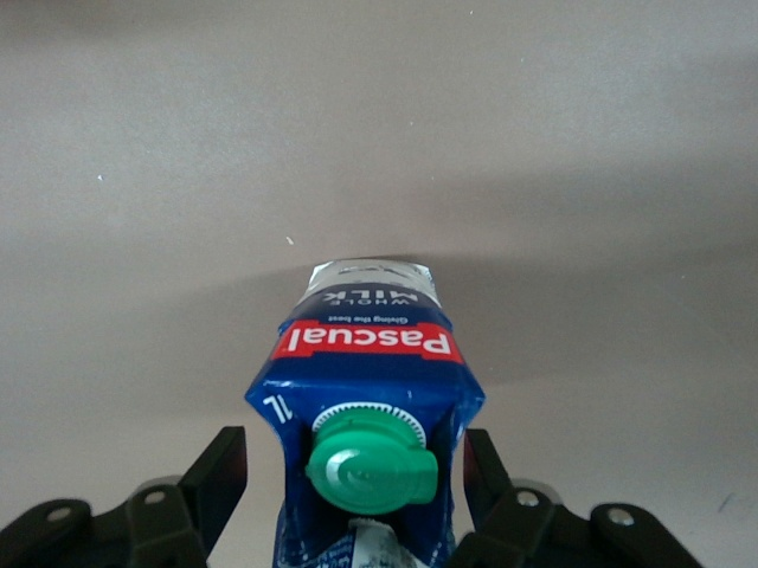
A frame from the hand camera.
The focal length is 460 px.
Prompt: What gripper opening do I need for the green cap at <370, 457>?
[A] 0.4 cm
[B] 0.9 cm
[C] 3.4 cm
[D] 1.7 cm
Response: C

Prompt: How much distance separates the camera from the green cap at <370, 457>?
[A] 24.0 cm
[B] 96.1 cm
[C] 48.1 cm
[D] 12.0 cm
Response: D

